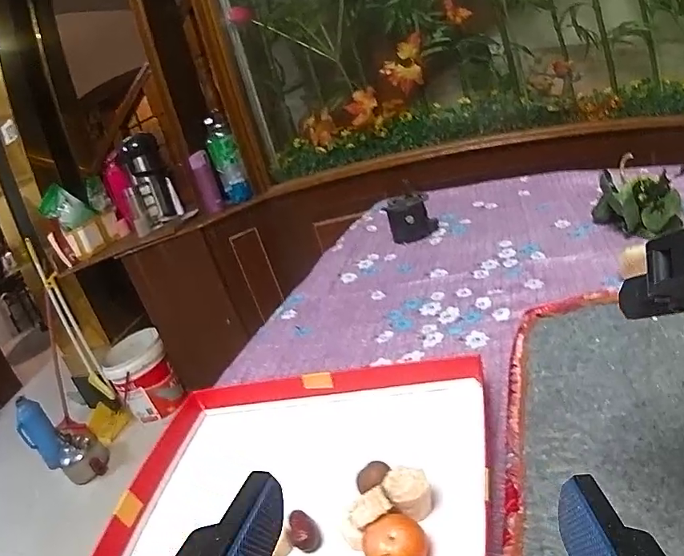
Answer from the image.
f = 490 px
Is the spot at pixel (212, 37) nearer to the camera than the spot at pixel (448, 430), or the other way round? The spot at pixel (448, 430)
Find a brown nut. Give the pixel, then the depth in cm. (373, 474), 28 cm
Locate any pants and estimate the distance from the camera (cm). No pants visible
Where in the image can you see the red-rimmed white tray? (339, 382)
